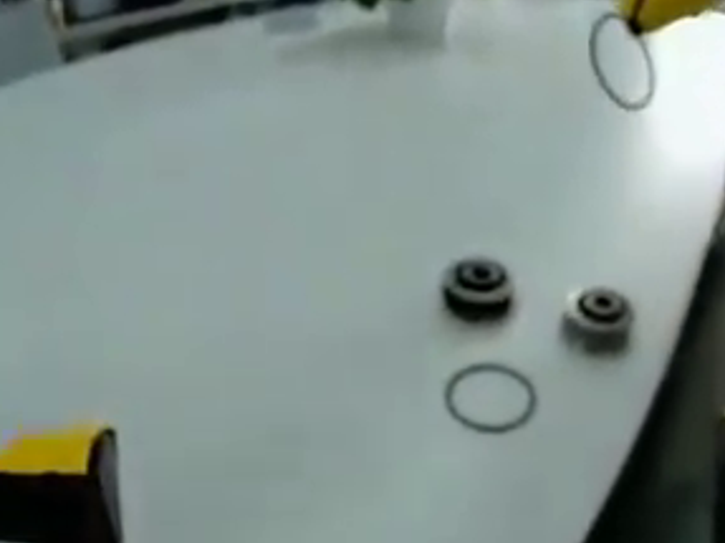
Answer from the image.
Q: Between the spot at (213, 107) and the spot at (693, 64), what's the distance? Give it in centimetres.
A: 87.0 centimetres
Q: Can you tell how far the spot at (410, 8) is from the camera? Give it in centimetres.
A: 90.9 centimetres
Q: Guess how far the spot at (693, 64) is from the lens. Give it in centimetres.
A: 83.5 centimetres
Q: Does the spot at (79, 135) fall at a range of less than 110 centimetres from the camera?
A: Yes
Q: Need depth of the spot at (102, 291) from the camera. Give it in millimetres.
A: 340 millimetres
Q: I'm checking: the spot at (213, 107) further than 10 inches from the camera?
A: Yes
